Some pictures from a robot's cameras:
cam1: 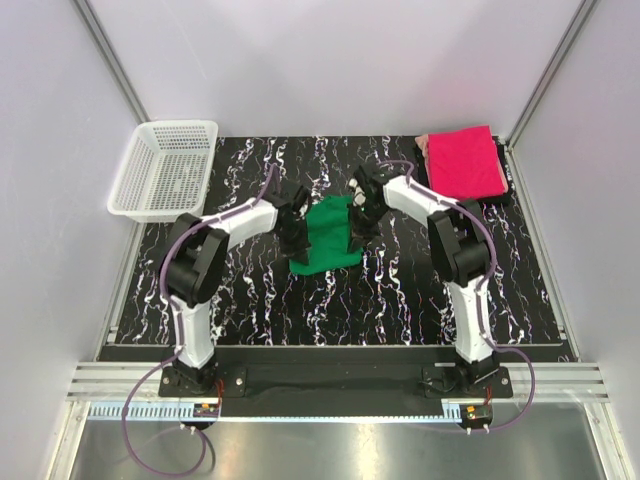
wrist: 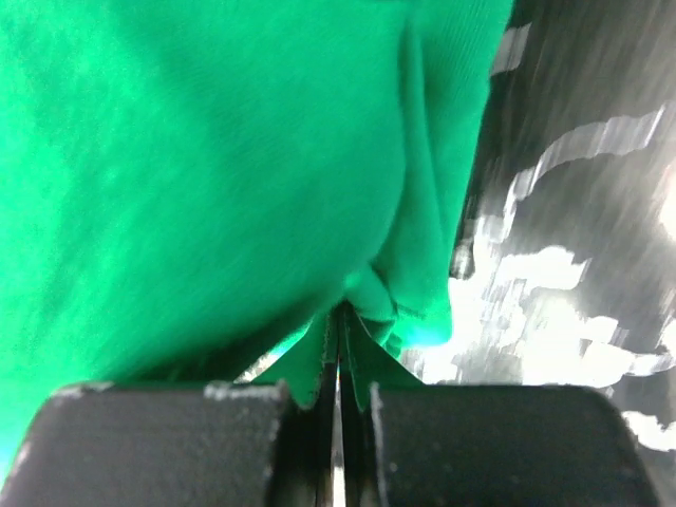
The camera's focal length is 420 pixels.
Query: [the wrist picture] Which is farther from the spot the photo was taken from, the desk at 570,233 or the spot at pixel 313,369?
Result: The desk at 570,233
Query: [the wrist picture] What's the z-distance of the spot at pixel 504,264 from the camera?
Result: Roughly 13.0 cm
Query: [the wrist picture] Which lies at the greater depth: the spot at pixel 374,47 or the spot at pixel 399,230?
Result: The spot at pixel 399,230
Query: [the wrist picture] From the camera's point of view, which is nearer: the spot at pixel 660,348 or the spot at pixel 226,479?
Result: The spot at pixel 226,479
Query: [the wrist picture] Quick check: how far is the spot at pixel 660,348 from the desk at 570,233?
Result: Roughly 5.2 cm
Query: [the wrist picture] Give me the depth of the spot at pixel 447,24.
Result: Roughly 8.5 cm
